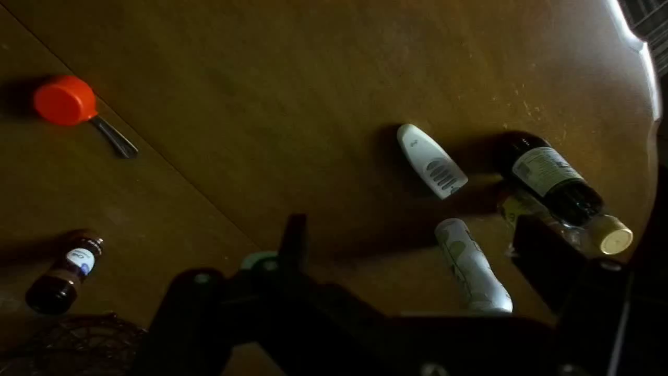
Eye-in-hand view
**Question:** How far is the white remote at (431, 161) from where the picture was taken? In cm, please. Answer in JSON.
**Answer:** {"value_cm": 54}

**Question:** How far is the spot at (449, 32) from where the picture was taken? In cm, please. Answer in JSON.
**Answer:** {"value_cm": 47}

**Question:** How far is the yellow cap at (615, 238) from where the picture was taken? In cm, please. Answer in JSON.
**Answer:** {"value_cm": 38}

**Question:** How far is the white spray bottle at (472, 266) from where the picture was taken? In cm, please. Answer in JSON.
**Answer:** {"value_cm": 52}

**Question:** How far is the dark jar at (64, 272) from where the picture was taken? In cm, please. Answer in JSON.
**Answer:** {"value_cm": 48}

